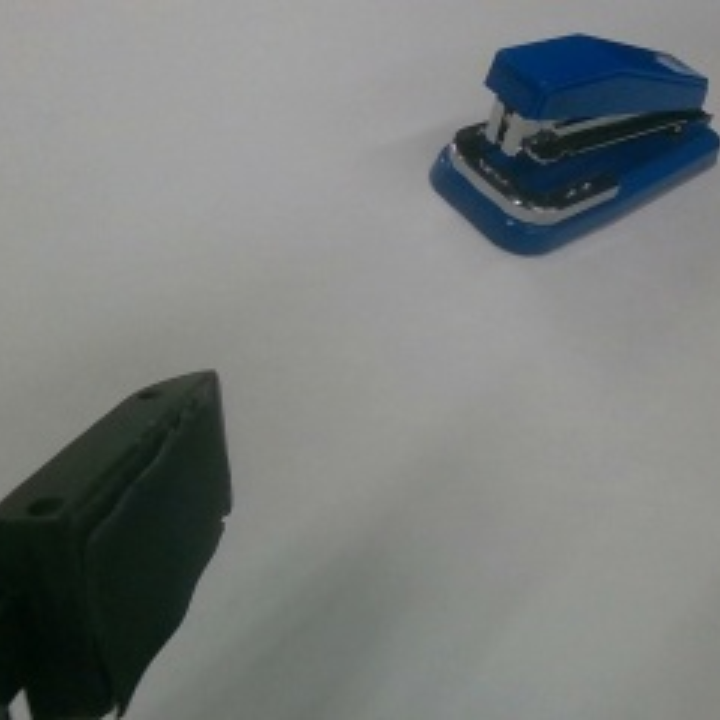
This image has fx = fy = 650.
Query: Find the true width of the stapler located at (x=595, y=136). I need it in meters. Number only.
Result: 0.07
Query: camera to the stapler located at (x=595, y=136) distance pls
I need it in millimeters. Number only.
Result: 239
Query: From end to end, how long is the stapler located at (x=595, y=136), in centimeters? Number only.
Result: 11
